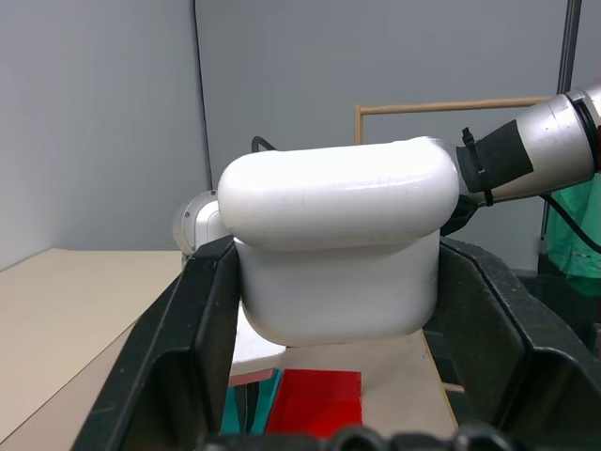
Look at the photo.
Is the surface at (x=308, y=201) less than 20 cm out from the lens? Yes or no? yes
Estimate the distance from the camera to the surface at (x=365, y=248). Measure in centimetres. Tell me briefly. 8.5 cm.
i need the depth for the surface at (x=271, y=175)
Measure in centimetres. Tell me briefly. Approximately 7.5 cm.
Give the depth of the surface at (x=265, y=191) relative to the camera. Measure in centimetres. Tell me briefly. It's about 7.4 cm away.
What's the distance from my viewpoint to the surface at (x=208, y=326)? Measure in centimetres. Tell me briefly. It's 6.5 cm away.
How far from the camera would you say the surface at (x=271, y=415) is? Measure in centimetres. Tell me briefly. 28.5 cm, roughly.
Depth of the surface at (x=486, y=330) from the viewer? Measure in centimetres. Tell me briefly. I'd estimate 6.7 cm.
